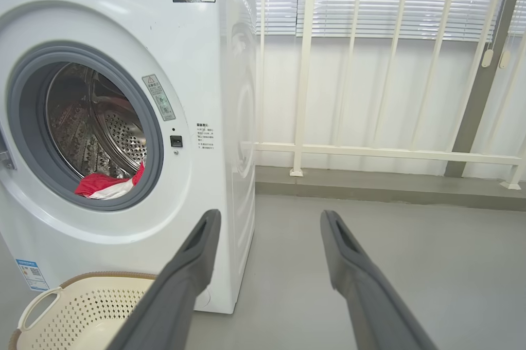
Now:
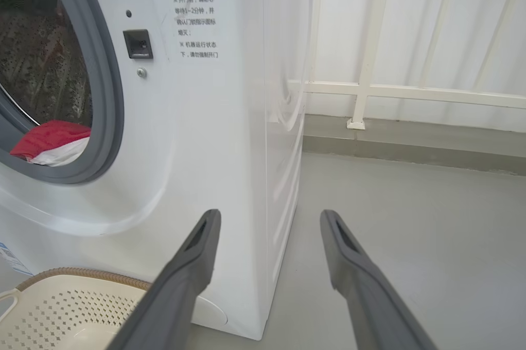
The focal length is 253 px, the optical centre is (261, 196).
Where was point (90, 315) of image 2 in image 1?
[105, 312]
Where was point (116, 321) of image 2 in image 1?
[125, 314]
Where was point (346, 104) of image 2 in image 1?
[288, 158]
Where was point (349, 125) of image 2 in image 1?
[291, 173]
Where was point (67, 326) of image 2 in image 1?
[86, 322]
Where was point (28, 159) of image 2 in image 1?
[86, 196]
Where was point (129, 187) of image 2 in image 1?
[155, 209]
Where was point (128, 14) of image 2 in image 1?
[173, 129]
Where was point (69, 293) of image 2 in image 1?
[92, 293]
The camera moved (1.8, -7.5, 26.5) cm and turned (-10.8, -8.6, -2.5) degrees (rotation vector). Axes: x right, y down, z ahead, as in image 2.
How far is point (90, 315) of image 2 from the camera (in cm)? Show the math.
In image 1: (105, 312)
Lens distortion: small
Corrected for the turn = (105, 312) rotated by (10.8, 8.6, 2.5) degrees = (157, 247)
Disparity in y = 247 − 315 = -68 px
Pixels from centre = 247 − 196 = 51 px
Depth = (focal length × move down − pixels from centre × move ahead) / disparity = (253 × (-7.5) − 51 × 26.5) / (-68) = (-1897.5 − 1351.5) / (-68) = -3249 / (-68) = 47.8 cm
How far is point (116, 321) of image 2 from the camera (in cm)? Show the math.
In image 1: (125, 314)
Lens distortion: small
Corrected for the turn = (125, 314) rotated by (10.8, 8.6, 2.5) degrees = (174, 250)
Disparity in y = 250 − 321 = -71 px
Pixels from centre = 250 − 196 = 54 px
Depth = (focal length × move down − pixels from centre × move ahead) / disparity = (253 × (-7.5) − 54 × 26.5) / (-71) = (-1897.5 − 1431) / (-71) = -3328.5 / (-71) = 46.9 cm
